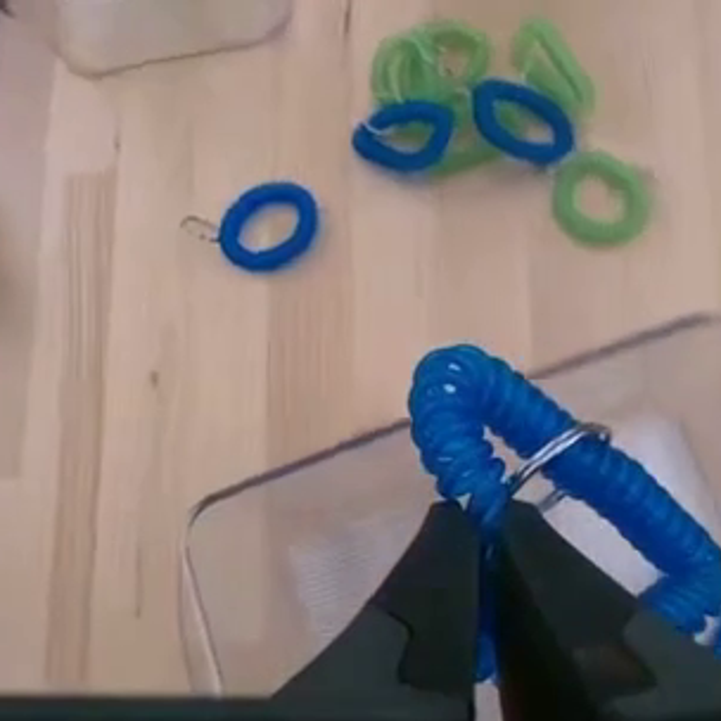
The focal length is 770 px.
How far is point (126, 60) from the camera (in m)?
0.463
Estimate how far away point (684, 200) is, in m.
0.395
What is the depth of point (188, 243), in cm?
43.4
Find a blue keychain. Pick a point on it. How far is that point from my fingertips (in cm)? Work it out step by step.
Where the fingertips would meet: pixel (484, 559), depth ~ 10.9 cm
Blue keychain: pixel (496, 93), depth ~ 40.3 cm
Forward = object depth - fingertip depth = 40.3 - 10.9 = 29.4 cm
Right of the fingertips ~ 3.5 cm
Down from the fingertips ~ -19.3 cm
Distance = sqrt(forward**2 + right**2 + down**2) = sqrt(29.4**2 + 3.5**2 + (-19.3)**2) = 35.3 cm
